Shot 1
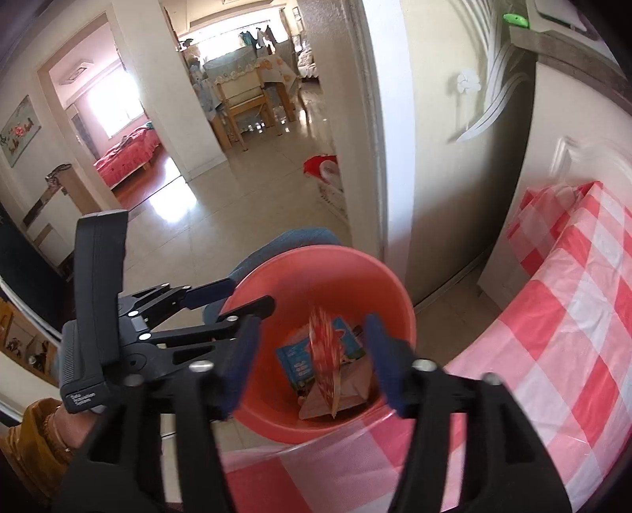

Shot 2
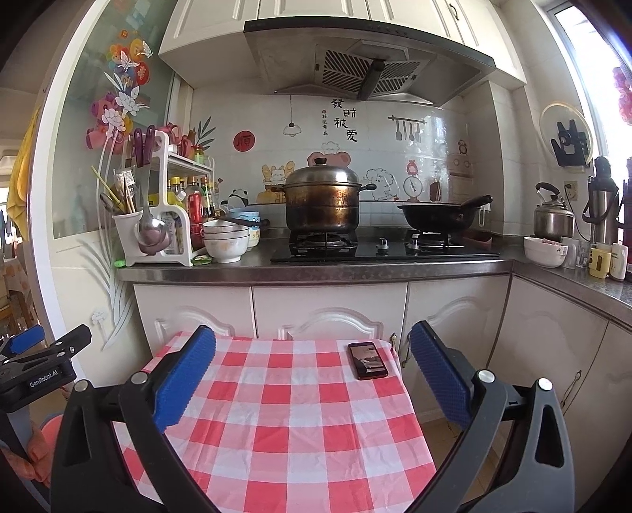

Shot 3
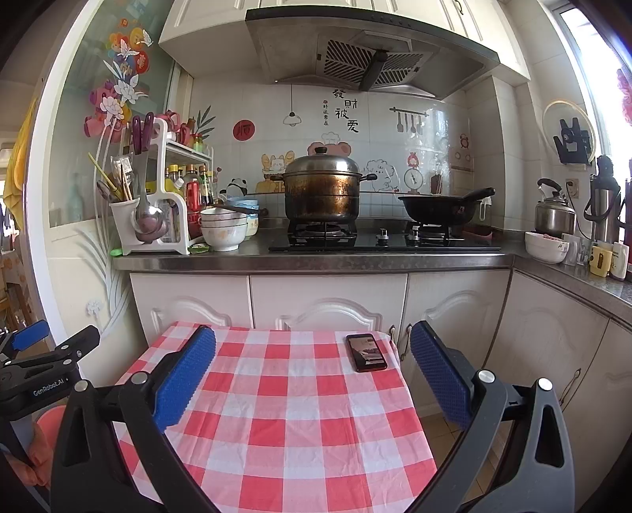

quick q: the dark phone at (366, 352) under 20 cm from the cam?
No
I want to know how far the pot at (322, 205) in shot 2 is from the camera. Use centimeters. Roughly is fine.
Roughly 73 cm
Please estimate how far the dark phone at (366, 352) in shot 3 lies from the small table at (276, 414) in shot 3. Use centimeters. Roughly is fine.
Roughly 25 cm
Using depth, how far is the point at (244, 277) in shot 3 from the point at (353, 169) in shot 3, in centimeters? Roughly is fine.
Roughly 47 cm
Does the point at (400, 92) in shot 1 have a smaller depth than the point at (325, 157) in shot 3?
Yes
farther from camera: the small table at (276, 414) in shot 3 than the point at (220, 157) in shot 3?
No
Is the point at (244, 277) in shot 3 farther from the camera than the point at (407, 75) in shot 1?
Yes
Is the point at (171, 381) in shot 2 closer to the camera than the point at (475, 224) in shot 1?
Yes
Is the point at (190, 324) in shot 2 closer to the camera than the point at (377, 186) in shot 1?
No
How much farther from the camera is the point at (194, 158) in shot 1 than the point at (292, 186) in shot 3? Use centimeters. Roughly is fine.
108 cm
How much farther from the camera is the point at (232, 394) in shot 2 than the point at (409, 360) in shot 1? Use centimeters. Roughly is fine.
33 cm
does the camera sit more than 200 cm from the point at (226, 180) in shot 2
No
